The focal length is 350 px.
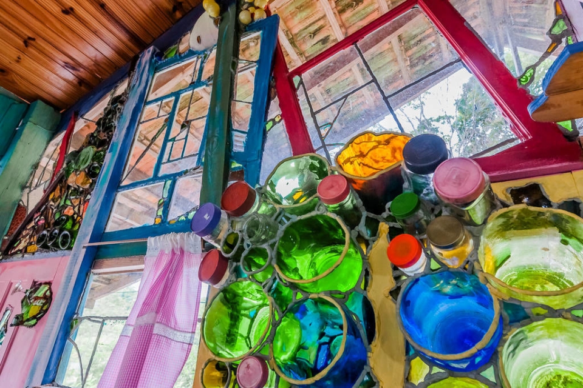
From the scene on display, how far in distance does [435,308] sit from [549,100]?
475 millimetres

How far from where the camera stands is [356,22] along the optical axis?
1740 mm

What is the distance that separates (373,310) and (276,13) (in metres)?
1.77

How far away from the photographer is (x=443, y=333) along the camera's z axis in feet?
2.28

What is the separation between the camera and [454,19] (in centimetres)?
135

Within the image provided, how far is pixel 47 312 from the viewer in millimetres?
1666

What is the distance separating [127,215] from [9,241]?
39.4 inches

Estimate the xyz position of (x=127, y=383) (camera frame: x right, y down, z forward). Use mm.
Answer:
(-511, 590, 1082)

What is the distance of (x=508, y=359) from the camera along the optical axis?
57cm

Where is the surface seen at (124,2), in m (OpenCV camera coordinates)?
(-1.12, -1.28, 2.32)

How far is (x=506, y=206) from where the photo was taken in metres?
0.71

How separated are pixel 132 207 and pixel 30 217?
0.91 m

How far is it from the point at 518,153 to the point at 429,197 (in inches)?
14.7

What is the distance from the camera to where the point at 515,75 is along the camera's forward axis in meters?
1.12

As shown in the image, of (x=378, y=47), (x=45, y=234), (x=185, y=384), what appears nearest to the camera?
(x=185, y=384)

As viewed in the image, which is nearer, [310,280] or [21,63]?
[310,280]

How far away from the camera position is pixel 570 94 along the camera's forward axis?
67 centimetres

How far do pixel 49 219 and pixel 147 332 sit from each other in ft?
4.93

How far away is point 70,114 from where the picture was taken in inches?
114

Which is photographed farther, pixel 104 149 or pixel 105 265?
pixel 104 149

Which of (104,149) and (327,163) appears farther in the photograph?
(104,149)

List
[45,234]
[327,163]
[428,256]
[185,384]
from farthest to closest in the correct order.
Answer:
1. [45,234]
2. [185,384]
3. [327,163]
4. [428,256]

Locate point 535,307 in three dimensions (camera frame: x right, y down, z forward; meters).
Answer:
(0.40, 0.19, 0.57)
